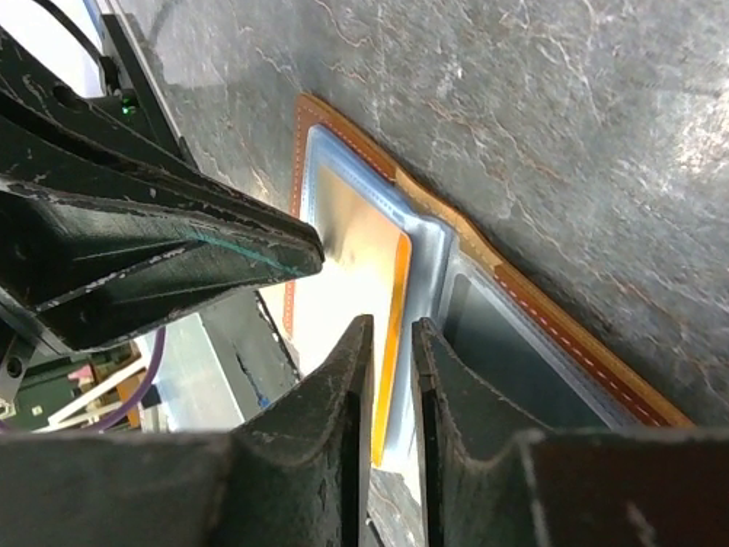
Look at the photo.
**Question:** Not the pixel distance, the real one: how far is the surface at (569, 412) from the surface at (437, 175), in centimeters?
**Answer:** Roughly 6.4 cm in a straight line.

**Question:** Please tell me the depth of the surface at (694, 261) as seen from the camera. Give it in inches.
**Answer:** 3.5 in.

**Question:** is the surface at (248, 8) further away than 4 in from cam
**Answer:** Yes.

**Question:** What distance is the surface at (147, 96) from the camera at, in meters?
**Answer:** Approximately 0.373 m.

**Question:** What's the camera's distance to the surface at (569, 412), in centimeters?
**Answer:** Roughly 11.0 cm.

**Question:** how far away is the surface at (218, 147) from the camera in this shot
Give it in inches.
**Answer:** 11.3 in.

